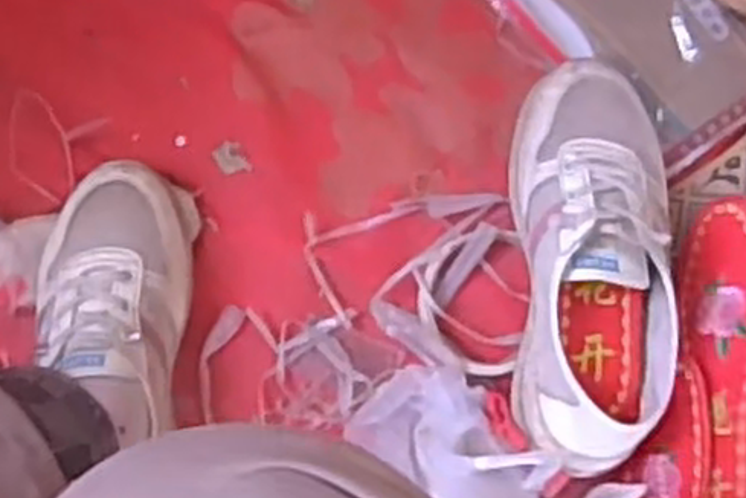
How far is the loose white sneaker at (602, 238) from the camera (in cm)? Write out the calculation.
Edge pixels: (592, 60), (597, 477)
Actual span across the line of sight ≈ 25.6 cm
Span in the image = √((597 − 592)² + (477 − 60)²) = 417 px
Focal length ≈ 1130 px
Distance = focal length × actual span / span in the image = 1130 × 25.6 / 417 = 69.4 cm
